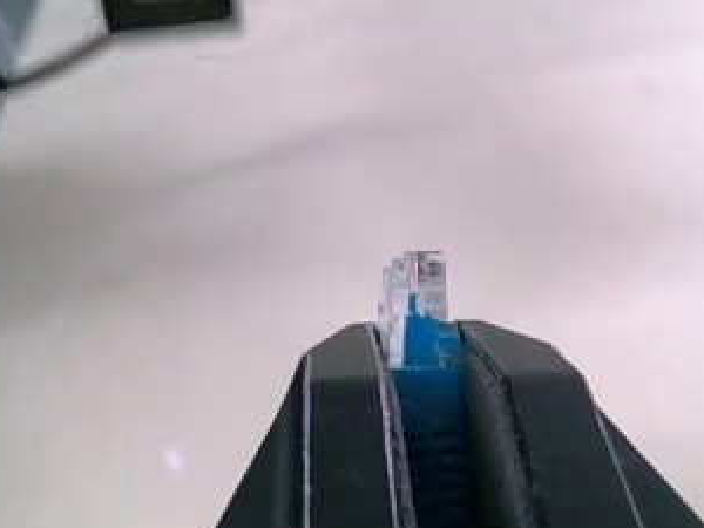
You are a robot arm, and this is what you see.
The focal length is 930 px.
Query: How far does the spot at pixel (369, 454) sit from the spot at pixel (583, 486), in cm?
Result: About 1.6 centimeters, straight-line.
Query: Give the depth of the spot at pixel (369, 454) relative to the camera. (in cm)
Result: The depth is 6.9 centimeters.
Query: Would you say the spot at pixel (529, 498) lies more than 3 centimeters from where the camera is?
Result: yep
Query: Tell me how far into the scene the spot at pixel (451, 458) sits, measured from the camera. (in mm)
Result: Around 80 millimeters.
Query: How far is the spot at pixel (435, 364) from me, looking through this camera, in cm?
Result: 8.7 centimeters, roughly.
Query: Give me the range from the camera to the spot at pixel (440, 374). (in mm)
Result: That's 86 millimeters.
